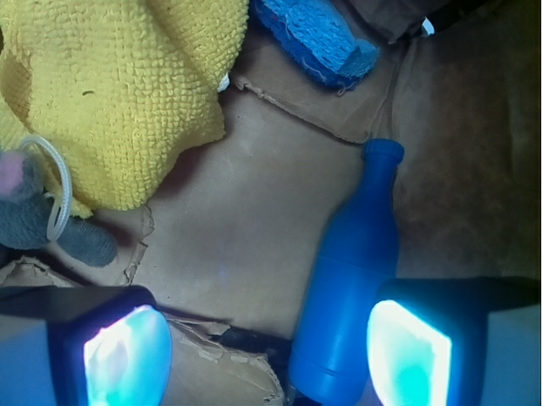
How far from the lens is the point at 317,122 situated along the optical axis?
0.398 feet

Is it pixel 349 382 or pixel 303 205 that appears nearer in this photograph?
pixel 349 382

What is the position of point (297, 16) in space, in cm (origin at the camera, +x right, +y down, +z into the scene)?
(1.4, -6.9, 9.8)

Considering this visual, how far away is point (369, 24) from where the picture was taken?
0.395 feet

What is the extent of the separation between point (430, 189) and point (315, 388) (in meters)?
0.093

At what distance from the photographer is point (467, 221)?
0.325 ft

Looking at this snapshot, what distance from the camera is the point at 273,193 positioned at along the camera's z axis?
0.128 metres

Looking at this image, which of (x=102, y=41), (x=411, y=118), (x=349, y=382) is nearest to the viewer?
(x=102, y=41)

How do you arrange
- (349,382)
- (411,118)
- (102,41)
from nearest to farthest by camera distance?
(102,41) → (349,382) → (411,118)

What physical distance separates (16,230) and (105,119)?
0.053 m

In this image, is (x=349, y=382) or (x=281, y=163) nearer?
(x=349, y=382)

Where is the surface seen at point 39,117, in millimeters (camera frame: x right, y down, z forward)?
(-65, -27, 78)

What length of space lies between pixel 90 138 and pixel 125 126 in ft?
0.038

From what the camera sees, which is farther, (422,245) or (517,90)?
(422,245)

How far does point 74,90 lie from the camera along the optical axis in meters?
0.075

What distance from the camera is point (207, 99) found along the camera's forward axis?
0.294 feet

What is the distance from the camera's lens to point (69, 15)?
65 mm

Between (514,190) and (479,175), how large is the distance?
0.015 metres

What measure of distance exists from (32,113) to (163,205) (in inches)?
2.30

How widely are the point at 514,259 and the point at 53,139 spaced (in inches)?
5.74

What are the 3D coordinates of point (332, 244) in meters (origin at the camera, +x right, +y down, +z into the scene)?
(0.031, 0.016, 0.116)

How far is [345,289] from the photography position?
10.8 centimetres

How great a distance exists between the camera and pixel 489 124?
0.088m
